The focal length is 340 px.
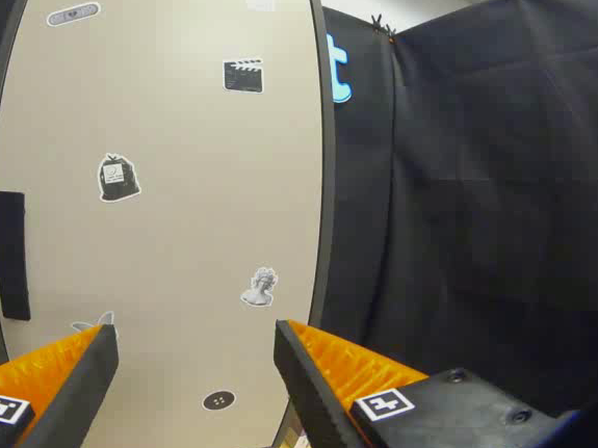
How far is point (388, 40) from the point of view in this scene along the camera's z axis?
3.373ft

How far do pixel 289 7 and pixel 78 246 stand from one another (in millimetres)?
396

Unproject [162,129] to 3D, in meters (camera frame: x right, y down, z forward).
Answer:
(-0.128, -0.104, 0.295)

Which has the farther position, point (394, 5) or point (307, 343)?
point (394, 5)

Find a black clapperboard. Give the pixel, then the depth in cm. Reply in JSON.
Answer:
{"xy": [242, 76], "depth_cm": 32.4}

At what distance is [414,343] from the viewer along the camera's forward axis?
969mm

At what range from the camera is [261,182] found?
1.145 feet

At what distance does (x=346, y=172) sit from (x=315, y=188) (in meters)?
0.662

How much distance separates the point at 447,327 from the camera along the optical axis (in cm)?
89.0

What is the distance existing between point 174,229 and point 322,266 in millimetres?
178

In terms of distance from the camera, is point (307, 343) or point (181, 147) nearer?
point (307, 343)

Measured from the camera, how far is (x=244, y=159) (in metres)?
0.337

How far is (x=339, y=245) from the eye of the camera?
1038 millimetres

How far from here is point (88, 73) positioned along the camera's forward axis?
251 mm

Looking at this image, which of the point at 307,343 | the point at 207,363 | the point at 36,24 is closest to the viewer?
the point at 307,343

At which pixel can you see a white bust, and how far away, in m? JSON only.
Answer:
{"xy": [260, 287], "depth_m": 0.366}

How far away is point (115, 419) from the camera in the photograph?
316 mm

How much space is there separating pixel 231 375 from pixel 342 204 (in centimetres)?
73.7

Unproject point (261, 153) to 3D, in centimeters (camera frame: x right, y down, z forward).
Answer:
(-3.7, -8.3, 34.4)
